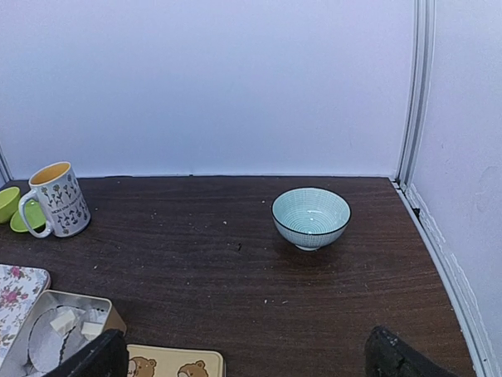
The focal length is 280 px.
up or down in the cam view to aim at the bear-print lid at (162, 373)
[1] down [2] up
-> [1]
what's the forward distance to the pale blue bowl at (311, 216) from the fingertips along the approach axis
[1] 10.0 centimetres [2] 31.1 centimetres [3] 17.7 centimetres
-> [2]
To get my fingers lined up with the mug at (56, 191), which way and how far do I move sideways?
[1] left: 31.3 centimetres [2] right: 31.3 centimetres
-> [1]
I need to center on the bear-print lid at (162, 373). Shift left or right?
[1] left [2] right
-> [1]
Which way is the pale blue bowl at (311, 216), left or right of the gripper jaws?
[1] right [2] left
-> [1]
Would a 65 centimetres advance of the TCP along its approach vector fall short of the mug at (56, 191)?
[1] Yes [2] No
-> [2]
